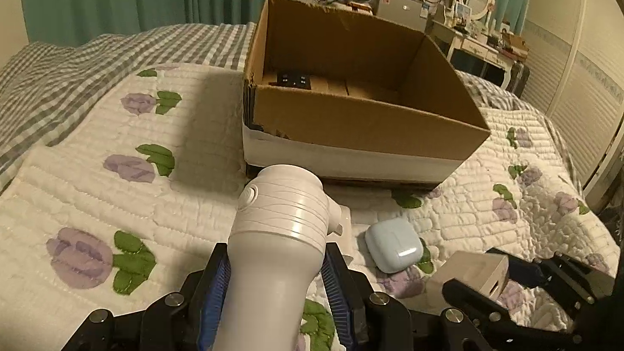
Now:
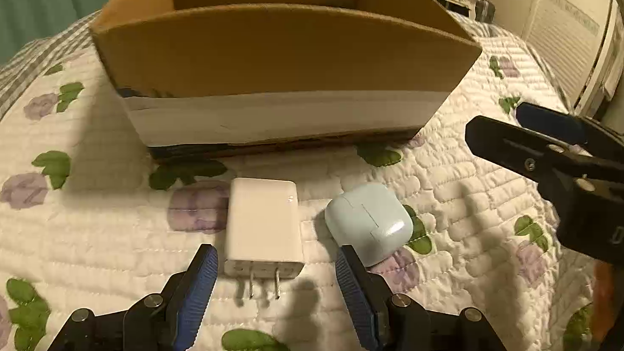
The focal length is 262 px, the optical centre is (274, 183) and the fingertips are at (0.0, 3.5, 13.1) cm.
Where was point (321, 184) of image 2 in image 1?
[363, 214]
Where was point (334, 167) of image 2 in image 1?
[374, 203]
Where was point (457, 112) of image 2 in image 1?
[470, 174]
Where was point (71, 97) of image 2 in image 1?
[169, 104]
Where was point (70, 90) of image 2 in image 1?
[168, 97]
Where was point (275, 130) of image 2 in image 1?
[344, 171]
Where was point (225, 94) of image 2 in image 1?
[320, 144]
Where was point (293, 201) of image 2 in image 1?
[348, 221]
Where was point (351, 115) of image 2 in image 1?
[394, 169]
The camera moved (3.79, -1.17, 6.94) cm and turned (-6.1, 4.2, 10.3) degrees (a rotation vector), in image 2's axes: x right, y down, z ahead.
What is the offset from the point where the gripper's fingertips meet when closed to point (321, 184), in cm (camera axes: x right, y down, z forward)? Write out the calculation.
Same point in image 1: (363, 214)
Lens distortion: too large to triangulate
Depth ≈ 17.2 cm
Right of the camera = (x − centre x) × depth ÷ focal length = (321 − 274) × 17.2 ÷ 262 = 3.1 cm
Down from the camera = (y − centre y) × depth ÷ focal length = (184 − 183) × 17.2 ÷ 262 = 0.1 cm
Offset = (right, down, depth) − fingertips = (3.1, 0.1, 17.2) − (0.0, 3.5, 13.1) = (3.1, -3.4, 4.1) cm
Would the fingertips close on that exact spot? no
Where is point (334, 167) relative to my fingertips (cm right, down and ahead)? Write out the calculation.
Same point in image 1: (374, 203)
Lens distortion: too large to triangulate
Depth ≈ 18.0 cm
Right of the camera = (x − centre x) × depth ÷ focal length = (334 − 274) × 18.0 ÷ 262 = 4.1 cm
Down from the camera = (y − centre y) × depth ÷ focal length = (167 − 183) × 18.0 ÷ 262 = -1.1 cm
Offset = (right, down, depth) − fingertips = (4.1, -1.1, 18.0) − (0.0, 3.5, 13.1) = (4.1, -4.6, 4.9) cm
Would the fingertips close on that exact spot? no
